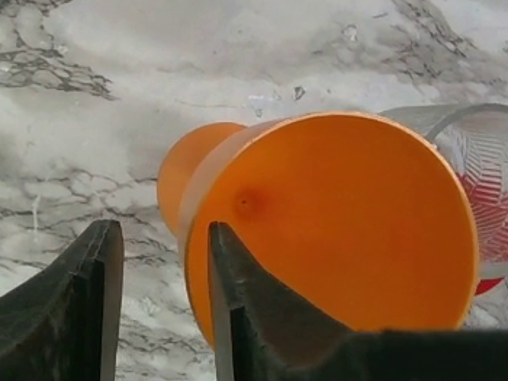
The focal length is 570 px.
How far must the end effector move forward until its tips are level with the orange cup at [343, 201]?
About 1.8 centimetres along the axis.
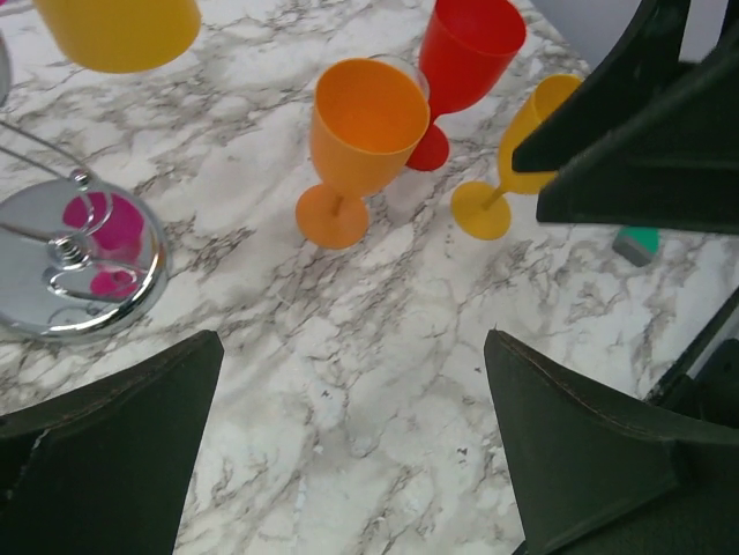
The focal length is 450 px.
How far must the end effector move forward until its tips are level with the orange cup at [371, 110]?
About 25.2 centimetres along the axis.
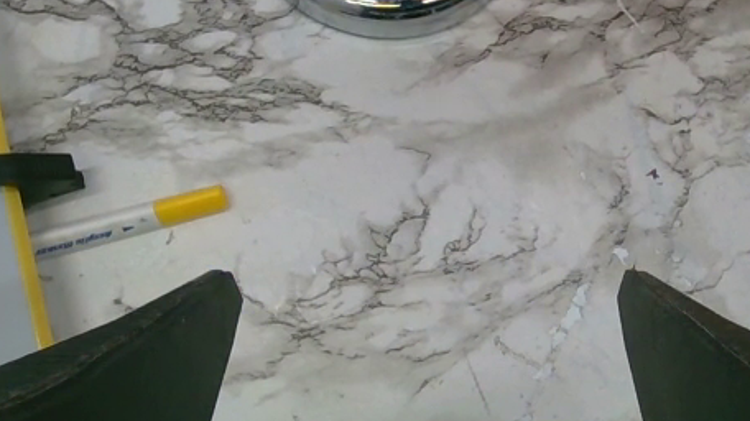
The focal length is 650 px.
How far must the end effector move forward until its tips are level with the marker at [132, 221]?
About 9.9 centimetres along the axis.
